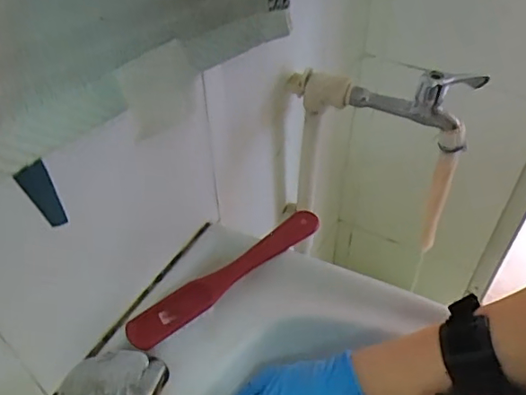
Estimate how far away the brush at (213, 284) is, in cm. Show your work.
Opposite edges: (129, 342), (315, 214)
Real size across the line of sight ≈ 22.5 cm
Size in pixels = √((315 - 129)² + (342 - 214)²) = 226 px
Focal length ≈ 540 px
Depth = focal length · real size / size in pixels = 540 · 22.5 / 226 = 53.8 cm
